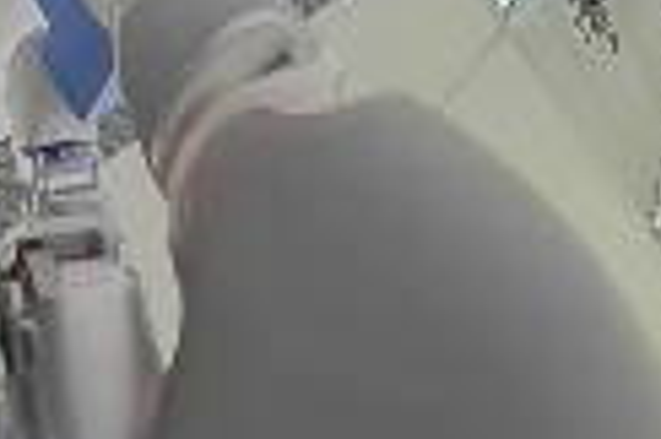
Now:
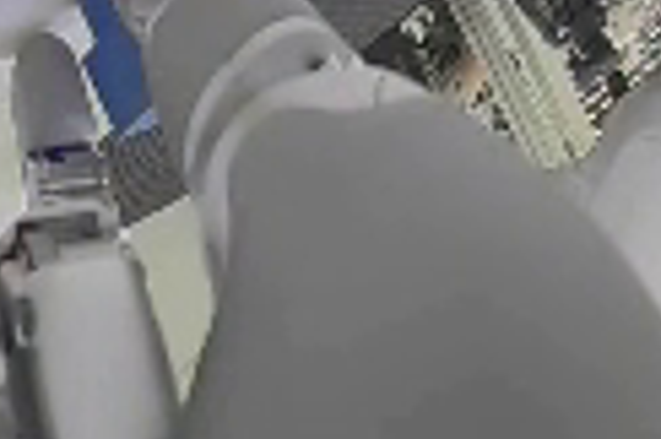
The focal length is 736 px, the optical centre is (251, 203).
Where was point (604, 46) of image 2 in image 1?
out of view
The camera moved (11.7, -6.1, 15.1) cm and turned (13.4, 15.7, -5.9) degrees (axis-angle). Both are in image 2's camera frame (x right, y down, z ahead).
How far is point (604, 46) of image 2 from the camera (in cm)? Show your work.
Match in image 1: out of view, so can't triangulate
Estimated depth ≈ 72.3 cm
